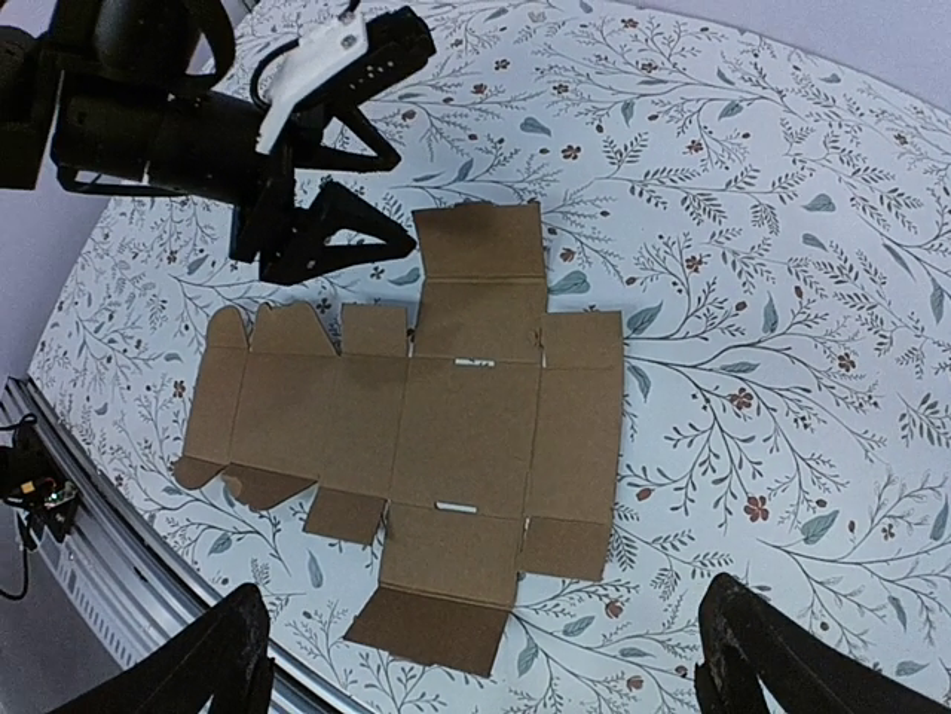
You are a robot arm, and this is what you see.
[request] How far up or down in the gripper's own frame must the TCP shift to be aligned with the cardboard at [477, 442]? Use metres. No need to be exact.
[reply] 0.12 m down.
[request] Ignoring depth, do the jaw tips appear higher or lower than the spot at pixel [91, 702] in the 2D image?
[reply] Higher.
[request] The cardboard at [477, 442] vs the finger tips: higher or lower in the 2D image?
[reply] Higher.
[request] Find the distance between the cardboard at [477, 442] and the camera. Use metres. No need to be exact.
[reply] 0.35 m.
